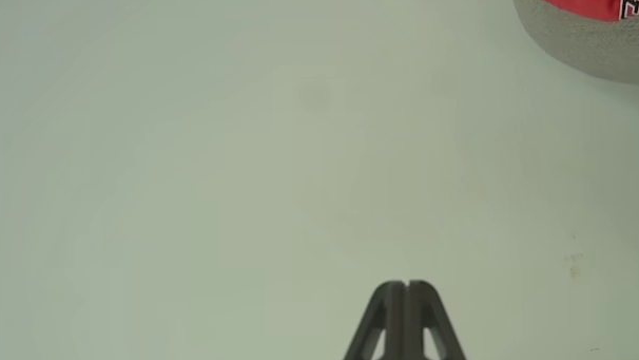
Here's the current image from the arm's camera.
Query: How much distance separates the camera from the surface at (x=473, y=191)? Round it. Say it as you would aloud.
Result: fifty-eight centimetres
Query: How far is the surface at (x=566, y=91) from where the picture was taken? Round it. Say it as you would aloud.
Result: fifty-five centimetres
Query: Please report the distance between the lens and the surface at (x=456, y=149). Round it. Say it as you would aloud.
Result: fifty-seven centimetres
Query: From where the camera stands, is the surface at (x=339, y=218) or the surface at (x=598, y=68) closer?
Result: the surface at (x=598, y=68)
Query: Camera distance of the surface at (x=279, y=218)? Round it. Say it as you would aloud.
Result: sixty centimetres
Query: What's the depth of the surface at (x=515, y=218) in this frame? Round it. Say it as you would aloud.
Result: fifty-nine centimetres
